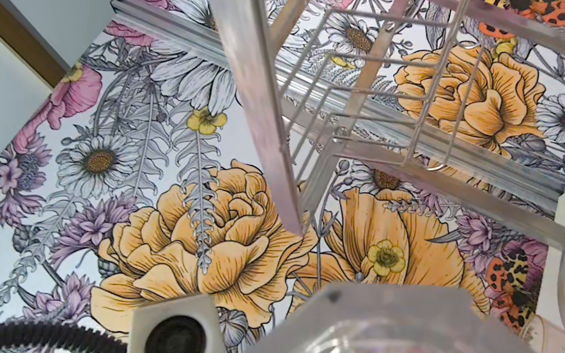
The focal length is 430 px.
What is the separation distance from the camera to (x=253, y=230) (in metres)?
0.787

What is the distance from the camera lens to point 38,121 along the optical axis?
2.967ft

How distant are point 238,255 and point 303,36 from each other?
371 millimetres

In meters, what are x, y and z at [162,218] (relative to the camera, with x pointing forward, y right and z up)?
(0.815, -0.191, -0.063)

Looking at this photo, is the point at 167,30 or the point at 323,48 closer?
the point at 323,48

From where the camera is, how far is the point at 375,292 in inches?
3.54

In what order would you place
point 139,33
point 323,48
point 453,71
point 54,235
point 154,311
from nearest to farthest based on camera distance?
point 154,311, point 453,71, point 323,48, point 54,235, point 139,33

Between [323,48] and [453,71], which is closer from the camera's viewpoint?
[453,71]

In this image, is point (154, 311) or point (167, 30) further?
point (167, 30)

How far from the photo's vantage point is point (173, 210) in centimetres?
81.7

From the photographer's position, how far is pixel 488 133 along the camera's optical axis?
71.1cm

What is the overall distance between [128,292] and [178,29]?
0.474m

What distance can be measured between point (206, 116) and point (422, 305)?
2.664 ft

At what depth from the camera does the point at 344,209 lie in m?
0.780

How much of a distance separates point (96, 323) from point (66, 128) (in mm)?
338

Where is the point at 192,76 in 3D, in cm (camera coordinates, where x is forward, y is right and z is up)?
(90.7, -16.8, 19.0)

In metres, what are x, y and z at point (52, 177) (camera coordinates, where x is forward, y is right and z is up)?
(0.863, -0.380, 0.006)

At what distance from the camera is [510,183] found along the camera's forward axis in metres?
0.742

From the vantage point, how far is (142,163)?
0.855m

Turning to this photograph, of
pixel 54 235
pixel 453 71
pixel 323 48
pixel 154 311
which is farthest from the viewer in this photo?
pixel 54 235

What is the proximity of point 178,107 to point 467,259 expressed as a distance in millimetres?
605

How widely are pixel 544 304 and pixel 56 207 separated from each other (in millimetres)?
813

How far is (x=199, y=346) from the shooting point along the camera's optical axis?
193mm
